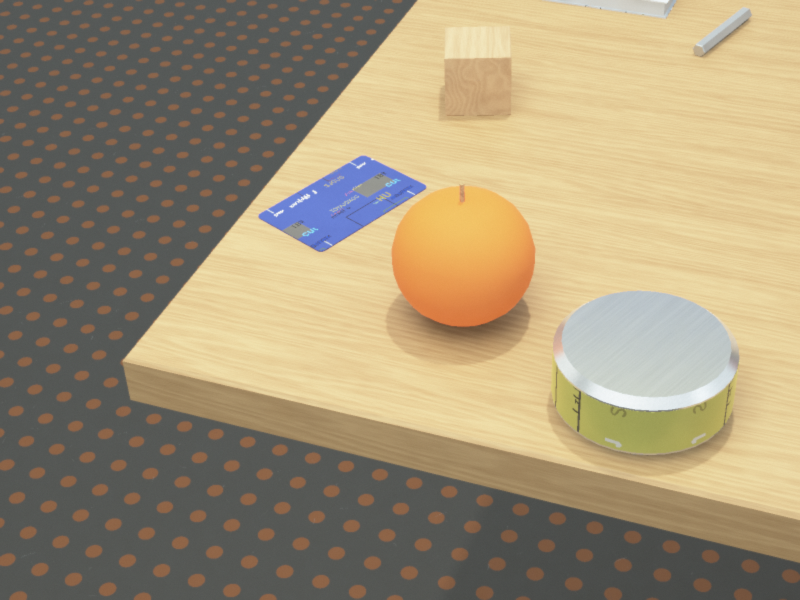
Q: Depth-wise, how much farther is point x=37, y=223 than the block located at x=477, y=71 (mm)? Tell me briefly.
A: 1631 mm, approximately.
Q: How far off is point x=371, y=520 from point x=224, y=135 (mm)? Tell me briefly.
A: About 1050 mm, straight-line.
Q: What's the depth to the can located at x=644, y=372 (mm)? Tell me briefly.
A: Roughly 638 mm.
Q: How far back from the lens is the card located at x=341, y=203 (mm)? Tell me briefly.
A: Approximately 816 mm.
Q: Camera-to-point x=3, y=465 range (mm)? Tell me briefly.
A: Roughly 2020 mm from the viewpoint.
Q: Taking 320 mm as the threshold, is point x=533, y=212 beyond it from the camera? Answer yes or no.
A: yes
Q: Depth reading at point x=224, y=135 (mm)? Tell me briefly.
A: Close to 2711 mm.
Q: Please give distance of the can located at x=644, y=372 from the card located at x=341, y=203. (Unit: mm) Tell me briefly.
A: Around 245 mm.
